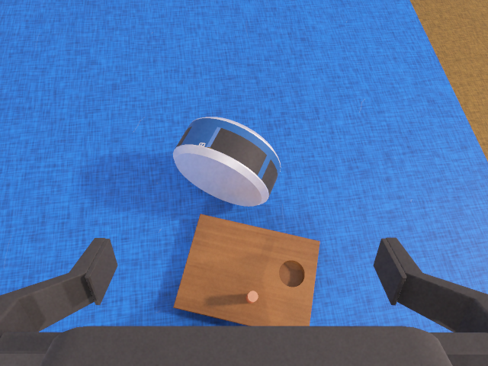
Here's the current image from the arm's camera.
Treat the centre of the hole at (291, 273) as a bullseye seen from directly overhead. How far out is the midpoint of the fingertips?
5 centimetres.
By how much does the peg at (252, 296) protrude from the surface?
2 centimetres.
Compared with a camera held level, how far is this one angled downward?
67°.
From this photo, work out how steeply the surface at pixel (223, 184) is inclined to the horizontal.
90°.
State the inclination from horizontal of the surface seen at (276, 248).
0°.
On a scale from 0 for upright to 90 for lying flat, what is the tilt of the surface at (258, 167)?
49°.
